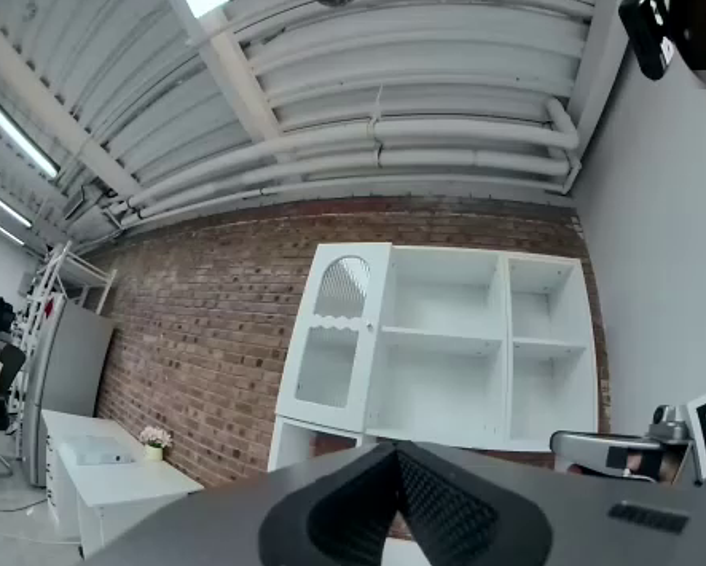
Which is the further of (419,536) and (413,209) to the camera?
(413,209)

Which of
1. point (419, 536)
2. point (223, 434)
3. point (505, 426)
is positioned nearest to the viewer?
point (419, 536)

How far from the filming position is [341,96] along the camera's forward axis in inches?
51.71

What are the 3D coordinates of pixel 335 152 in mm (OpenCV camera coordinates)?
(-113, -753, 1338)

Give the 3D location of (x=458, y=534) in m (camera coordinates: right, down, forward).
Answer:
(0.031, 0.081, 0.048)

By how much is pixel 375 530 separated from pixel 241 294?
148.2 centimetres

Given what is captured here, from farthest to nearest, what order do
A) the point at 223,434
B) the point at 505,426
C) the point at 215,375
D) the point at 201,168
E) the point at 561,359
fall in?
the point at 201,168 → the point at 215,375 → the point at 223,434 → the point at 561,359 → the point at 505,426

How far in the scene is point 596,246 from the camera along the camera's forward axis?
34.27 inches

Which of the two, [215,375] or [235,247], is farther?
[235,247]

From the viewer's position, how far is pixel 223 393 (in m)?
1.122

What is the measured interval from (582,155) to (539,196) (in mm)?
367

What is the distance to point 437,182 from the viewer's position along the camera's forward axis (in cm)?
136.5

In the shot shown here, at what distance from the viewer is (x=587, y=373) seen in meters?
0.480

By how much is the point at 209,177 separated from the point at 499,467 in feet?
6.992

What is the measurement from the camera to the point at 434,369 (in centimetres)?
83.2

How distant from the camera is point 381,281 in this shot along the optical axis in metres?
0.795

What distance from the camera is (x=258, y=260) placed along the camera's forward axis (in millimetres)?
1478

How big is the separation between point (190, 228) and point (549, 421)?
270.4 cm

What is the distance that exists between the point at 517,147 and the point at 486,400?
128.9cm

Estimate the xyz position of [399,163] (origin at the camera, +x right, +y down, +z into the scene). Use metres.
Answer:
(0.224, -0.625, 1.188)

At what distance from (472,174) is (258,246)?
1340 millimetres

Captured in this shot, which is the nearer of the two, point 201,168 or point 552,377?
point 552,377

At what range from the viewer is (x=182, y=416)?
3.691 feet
